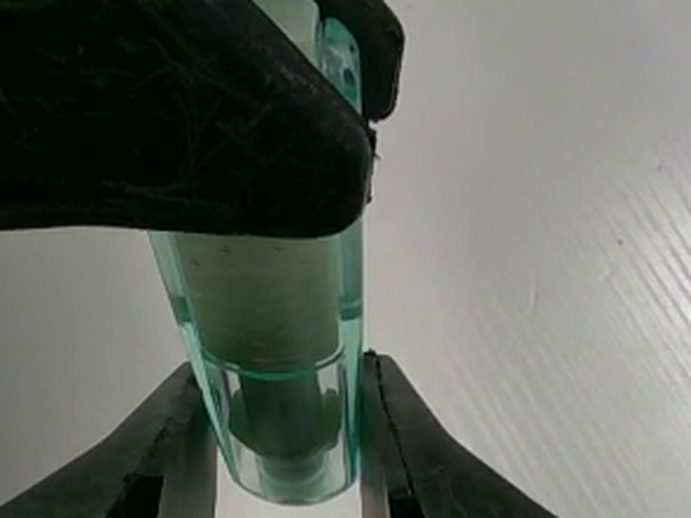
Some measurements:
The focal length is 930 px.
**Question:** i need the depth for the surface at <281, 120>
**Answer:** Roughly 9 cm.

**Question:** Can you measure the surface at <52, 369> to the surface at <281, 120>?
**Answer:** approx 25 cm

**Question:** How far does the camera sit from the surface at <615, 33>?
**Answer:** I'd estimate 31 cm.

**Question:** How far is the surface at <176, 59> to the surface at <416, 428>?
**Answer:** It's about 5 cm.

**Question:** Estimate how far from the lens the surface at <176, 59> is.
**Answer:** I'd say 8 cm.

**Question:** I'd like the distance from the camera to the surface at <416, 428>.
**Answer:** Roughly 11 cm.

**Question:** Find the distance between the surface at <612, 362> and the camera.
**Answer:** Approximately 30 cm.

